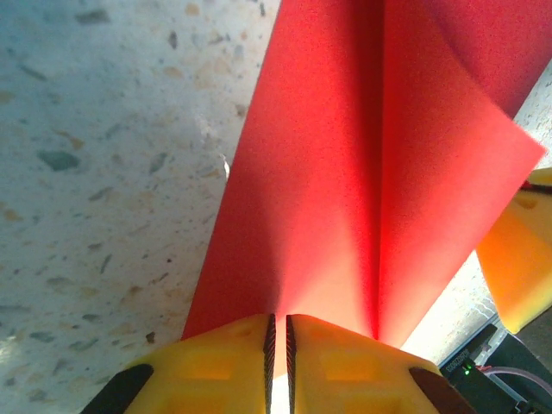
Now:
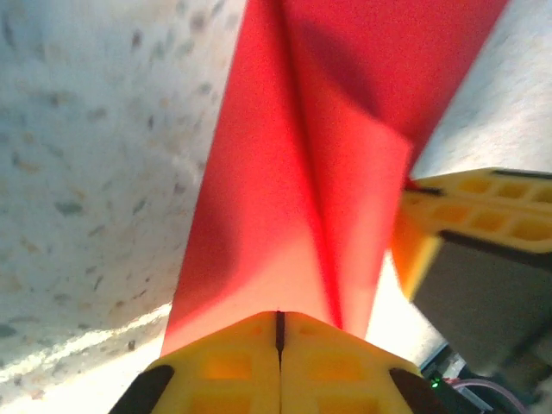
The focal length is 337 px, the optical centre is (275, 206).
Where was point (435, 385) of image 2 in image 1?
[466, 372]
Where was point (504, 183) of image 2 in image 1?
out of view
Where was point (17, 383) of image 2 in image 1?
[9, 383]
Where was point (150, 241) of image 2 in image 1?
[172, 212]
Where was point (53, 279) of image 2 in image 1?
[44, 257]
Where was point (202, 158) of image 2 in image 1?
[241, 100]
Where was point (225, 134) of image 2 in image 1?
[273, 69]
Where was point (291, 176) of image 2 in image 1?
[349, 134]
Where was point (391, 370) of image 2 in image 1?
on the gripper
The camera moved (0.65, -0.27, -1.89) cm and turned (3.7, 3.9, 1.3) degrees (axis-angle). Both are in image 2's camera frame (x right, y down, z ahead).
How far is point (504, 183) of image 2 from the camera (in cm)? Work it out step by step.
Same point in image 1: out of view, so can't triangulate
Depth by eye ≈ 11.8 cm
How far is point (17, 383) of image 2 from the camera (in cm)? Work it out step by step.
Same point in image 1: (9, 383)
Lens distortion: small
Without the rotation = (9, 383) rotated by (-3.7, -3.9, -1.3) degrees = (-37, 431)
Disparity in x = -37 - 17 = -54 px
Pixels from centre = -37 - 275 = -312 px
Depth = (focal length * move right - pixels from centre * move ahead) / disparity = (337 * 0.65 - (-312) * (-1.89)) / (-54) = (219.05 - 589.68) / (-54) = -370.63 / (-54) = 6.9 cm
